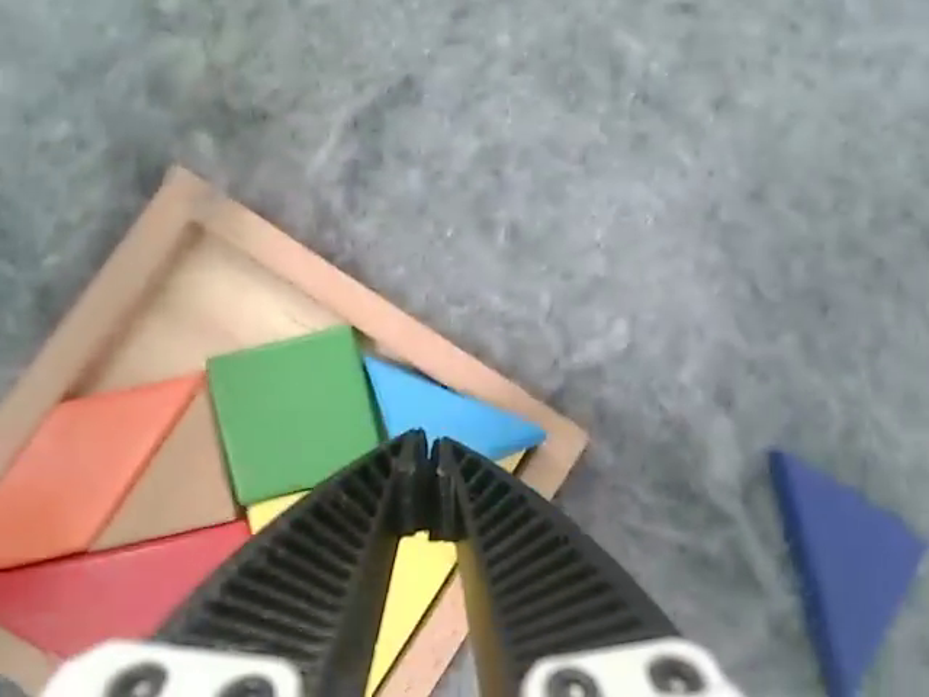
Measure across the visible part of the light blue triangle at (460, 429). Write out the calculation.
Real size ≈ 3.9 cm
Endpoints: (373, 393), (521, 454)
Apparent size = sqrt((521 - 373)^2 + (454 - 393)^2) = 160 px
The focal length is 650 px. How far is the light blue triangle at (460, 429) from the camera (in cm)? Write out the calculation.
Distance = focal length * real size / apparent size = 650 * 3.9 / 160 = 15.8 cm
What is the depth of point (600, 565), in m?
0.093
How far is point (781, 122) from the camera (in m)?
0.184
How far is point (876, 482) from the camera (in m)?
0.179
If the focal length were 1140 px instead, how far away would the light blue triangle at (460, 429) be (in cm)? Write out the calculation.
Distance = focal length * real size / apparent size = 1140 * 3.9 / 160 = 27.8 cm
